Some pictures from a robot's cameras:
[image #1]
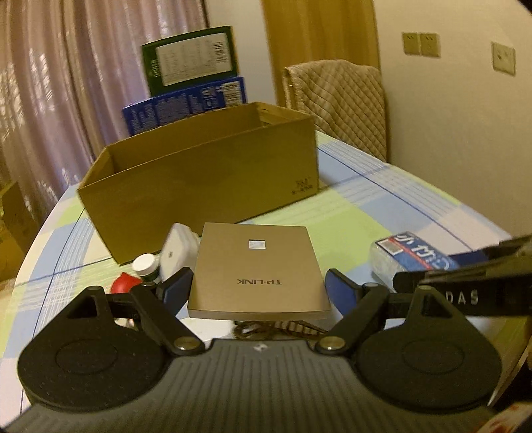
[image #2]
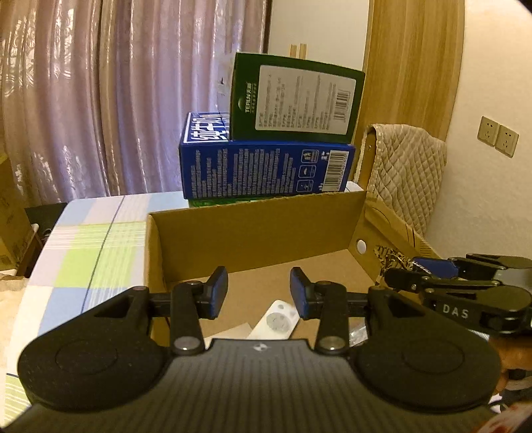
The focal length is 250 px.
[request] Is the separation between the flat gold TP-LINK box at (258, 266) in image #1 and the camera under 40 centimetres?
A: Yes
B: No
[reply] A: Yes
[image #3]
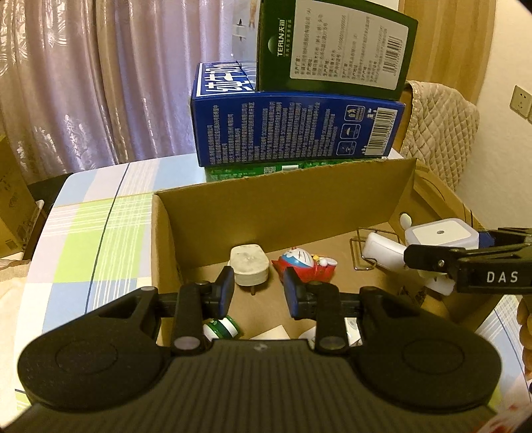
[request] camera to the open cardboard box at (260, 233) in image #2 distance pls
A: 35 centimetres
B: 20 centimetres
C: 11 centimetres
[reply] A: 35 centimetres
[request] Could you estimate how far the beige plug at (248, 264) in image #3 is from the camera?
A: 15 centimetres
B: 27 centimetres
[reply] B: 27 centimetres
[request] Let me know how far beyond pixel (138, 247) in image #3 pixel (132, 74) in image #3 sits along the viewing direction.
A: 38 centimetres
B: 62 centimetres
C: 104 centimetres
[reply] B: 62 centimetres
